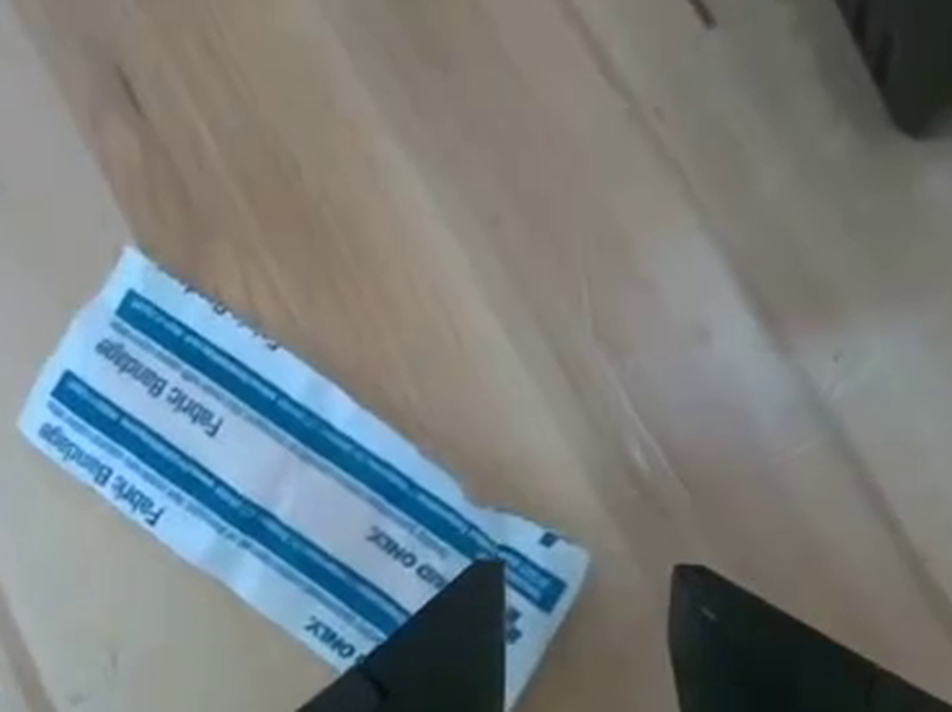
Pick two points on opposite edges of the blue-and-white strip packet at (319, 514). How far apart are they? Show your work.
Actual size: about 8.8 cm
Endpoints: (62, 341), (538, 661)
Size in the image = sqrt((538 - 62)^2 + (661 - 341)^2) = 574 px
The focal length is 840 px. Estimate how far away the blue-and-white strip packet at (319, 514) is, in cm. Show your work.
Depth = focal length * actual size / size in the image = 840 * 8.8 / 574 = 12.9 cm
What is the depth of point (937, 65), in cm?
9.9
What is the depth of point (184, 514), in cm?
12.6
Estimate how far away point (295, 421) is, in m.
0.126
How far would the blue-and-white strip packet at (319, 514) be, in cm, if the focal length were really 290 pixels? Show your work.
Depth = focal length * actual size / size in the image = 290 * 8.8 / 574 = 4.4 cm
